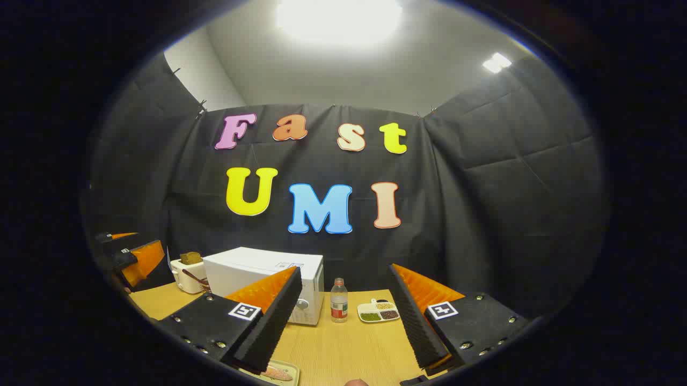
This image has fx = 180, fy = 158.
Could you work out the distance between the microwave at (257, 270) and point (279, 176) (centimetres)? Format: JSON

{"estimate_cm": 65.8}

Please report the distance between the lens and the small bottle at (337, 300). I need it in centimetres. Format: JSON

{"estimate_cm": 47.6}

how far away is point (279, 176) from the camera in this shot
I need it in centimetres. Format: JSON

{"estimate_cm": 95.2}

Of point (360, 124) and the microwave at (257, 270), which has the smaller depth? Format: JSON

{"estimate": "microwave at (257, 270)"}

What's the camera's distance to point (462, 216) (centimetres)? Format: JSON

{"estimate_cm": 72.4}

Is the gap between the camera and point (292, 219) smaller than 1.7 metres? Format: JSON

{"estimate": true}

